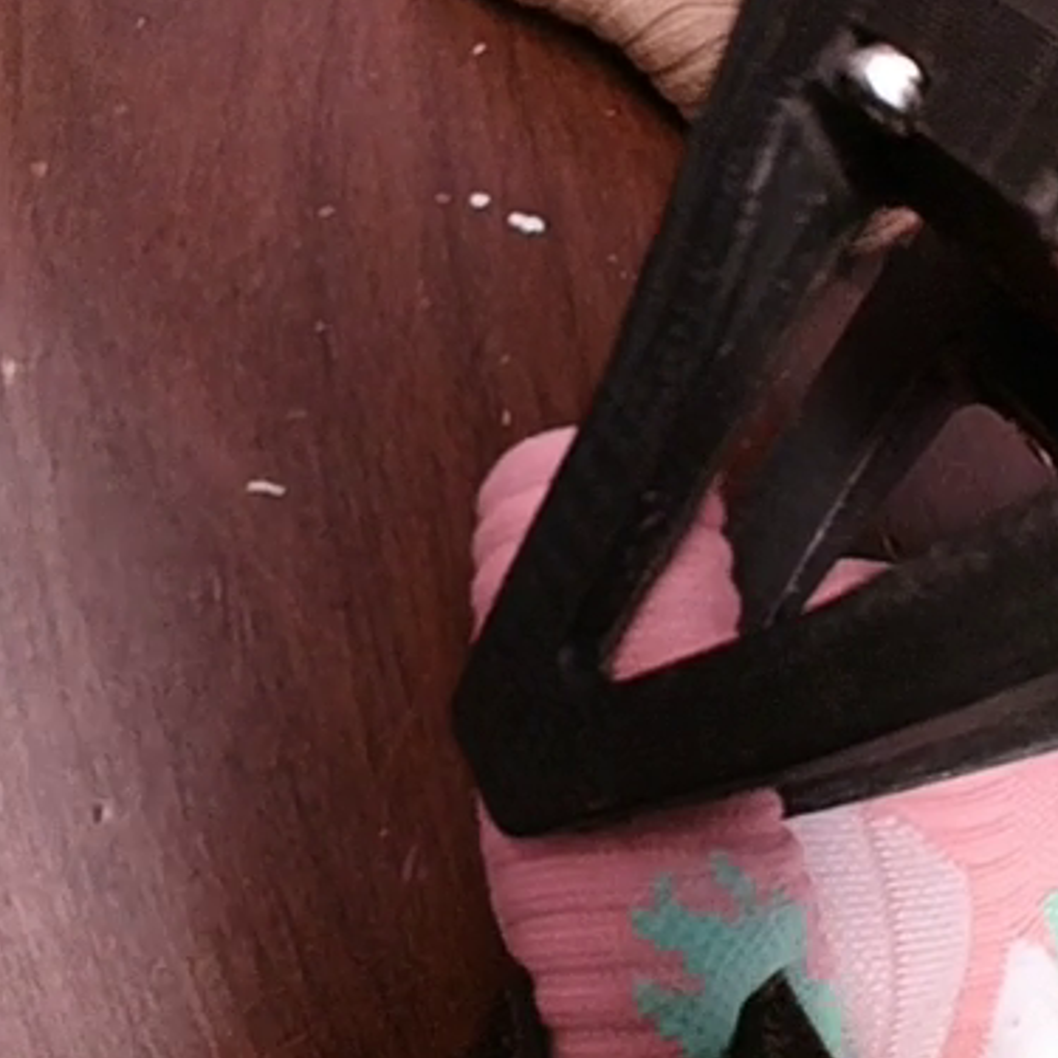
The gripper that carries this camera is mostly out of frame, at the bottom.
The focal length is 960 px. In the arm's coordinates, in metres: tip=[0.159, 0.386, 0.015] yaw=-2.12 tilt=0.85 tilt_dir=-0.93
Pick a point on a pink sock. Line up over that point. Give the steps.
Pink sock: pixel (994, 935)
Where the gripper would land: (644, 1011)
Error right in the picture ≈ 0.048 m
Error up in the picture ≈ 0.004 m
Picture right, in the arm's axes = (cos(yaw), sin(yaw)) = (cos(-2.12), sin(-2.12)) = (-0.522, -0.853)
Picture up, in the arm's axes = (-sin(yaw), cos(yaw)) = (0.853, -0.522)
Move = error right · picture right + error up · picture up = 0.048 · (-0.522, -0.853) + 0.004 · (0.853, -0.522) = (-0.022, -0.043) m
Goal = tip + move = (0.159, 0.386) + (-0.022, -0.043) = (0.137, 0.343) m
Length of the move = √((-0.022)² + (-0.043)²) = 0.048 m
Lined up to begin with (within 0.02 m)? 0.048 ≥ 0.02, so no
